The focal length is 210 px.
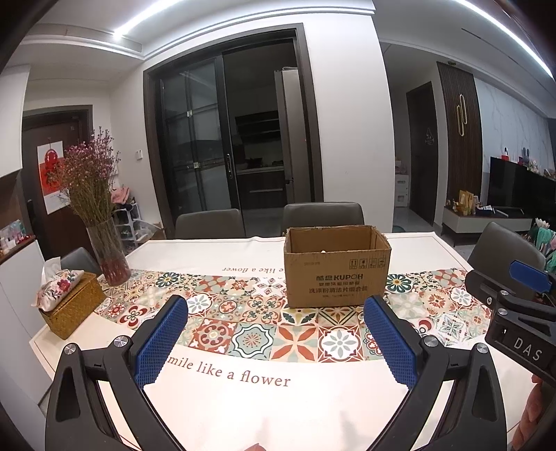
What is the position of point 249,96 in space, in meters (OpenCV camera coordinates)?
(-0.450, -2.429, 3.119)

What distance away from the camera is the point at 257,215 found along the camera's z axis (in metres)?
3.557

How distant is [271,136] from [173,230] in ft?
8.158

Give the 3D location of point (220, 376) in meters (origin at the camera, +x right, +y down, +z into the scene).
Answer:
(-0.104, 0.264, 0.330)

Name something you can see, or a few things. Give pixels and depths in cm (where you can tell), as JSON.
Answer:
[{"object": "open cardboard box", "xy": [337, 267], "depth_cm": 43.1}, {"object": "tabletop", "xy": [243, 409], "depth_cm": 26.2}, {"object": "wicker tissue box", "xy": [70, 305]}]

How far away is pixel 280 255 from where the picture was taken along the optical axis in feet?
2.480

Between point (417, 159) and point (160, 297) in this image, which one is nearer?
point (160, 297)

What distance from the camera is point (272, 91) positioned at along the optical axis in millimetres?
3028

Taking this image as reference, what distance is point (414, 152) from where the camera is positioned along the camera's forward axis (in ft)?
9.411

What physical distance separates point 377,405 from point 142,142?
2.364 meters

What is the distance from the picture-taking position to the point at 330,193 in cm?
160.6

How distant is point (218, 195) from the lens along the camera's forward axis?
1.901m

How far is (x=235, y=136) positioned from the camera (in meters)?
3.539

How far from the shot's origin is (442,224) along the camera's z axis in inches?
86.46

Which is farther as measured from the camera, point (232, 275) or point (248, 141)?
point (248, 141)

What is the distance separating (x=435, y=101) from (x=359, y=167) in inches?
77.48

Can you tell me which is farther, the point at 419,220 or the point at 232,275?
the point at 419,220

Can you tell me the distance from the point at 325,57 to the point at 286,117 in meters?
0.640
